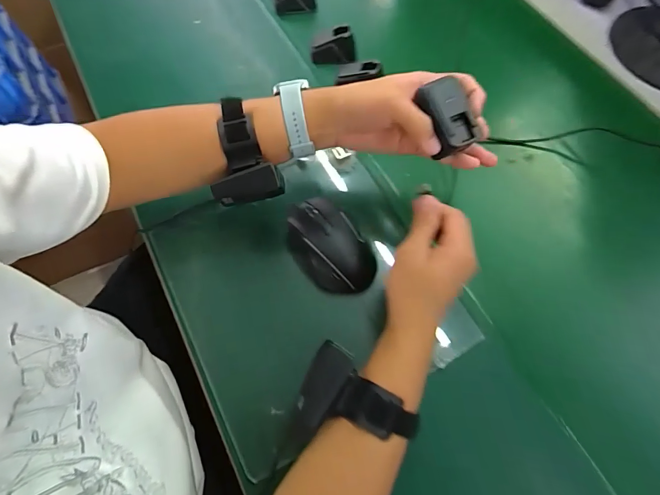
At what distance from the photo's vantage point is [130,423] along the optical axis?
0.36 meters

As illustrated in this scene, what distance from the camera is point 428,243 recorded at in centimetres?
33.9

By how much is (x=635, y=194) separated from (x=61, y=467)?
2.213 feet

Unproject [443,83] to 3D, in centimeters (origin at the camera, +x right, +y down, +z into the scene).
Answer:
(10.0, -14.4, 32.3)

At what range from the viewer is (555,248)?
1.601 ft

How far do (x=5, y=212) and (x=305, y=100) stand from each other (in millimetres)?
261

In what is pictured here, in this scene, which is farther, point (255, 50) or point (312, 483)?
point (255, 50)

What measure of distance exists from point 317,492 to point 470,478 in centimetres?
39.3

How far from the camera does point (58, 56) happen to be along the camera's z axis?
1043mm

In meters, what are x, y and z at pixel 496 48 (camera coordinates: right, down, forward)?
(0.277, -0.331, 0.610)

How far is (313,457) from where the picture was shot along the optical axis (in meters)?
0.34

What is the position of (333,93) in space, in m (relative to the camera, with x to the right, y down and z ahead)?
(0.003, -0.149, 0.356)

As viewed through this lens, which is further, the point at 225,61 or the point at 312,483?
the point at 225,61

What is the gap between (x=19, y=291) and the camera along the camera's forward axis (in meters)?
0.27

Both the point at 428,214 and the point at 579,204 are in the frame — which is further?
the point at 579,204

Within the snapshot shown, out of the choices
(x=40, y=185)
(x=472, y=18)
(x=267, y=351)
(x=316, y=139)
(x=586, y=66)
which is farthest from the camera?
(x=472, y=18)

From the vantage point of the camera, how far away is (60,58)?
3.444 feet

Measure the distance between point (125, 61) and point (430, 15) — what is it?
0.51 metres

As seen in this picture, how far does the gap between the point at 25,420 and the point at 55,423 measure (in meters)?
0.03

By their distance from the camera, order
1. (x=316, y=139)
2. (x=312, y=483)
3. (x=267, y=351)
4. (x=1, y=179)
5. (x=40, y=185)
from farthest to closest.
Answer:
(x=267, y=351) → (x=316, y=139) → (x=312, y=483) → (x=40, y=185) → (x=1, y=179)

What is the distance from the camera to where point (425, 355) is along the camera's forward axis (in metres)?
0.32

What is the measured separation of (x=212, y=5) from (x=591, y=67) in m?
0.60

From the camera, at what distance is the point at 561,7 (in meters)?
0.61
